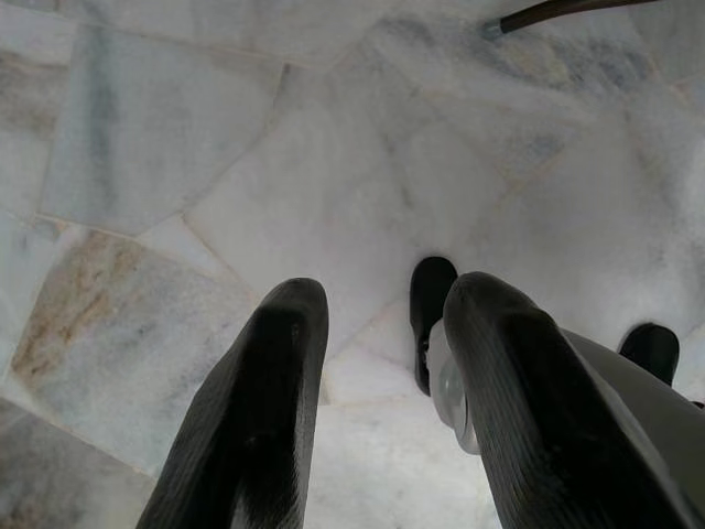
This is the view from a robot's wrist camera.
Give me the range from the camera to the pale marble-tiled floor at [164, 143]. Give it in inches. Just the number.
27
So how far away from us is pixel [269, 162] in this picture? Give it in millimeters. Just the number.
679
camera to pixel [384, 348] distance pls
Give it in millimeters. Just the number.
665
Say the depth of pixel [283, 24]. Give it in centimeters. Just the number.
68
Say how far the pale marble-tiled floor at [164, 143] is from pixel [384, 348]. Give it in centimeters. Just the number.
46
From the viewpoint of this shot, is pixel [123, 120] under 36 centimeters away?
nope
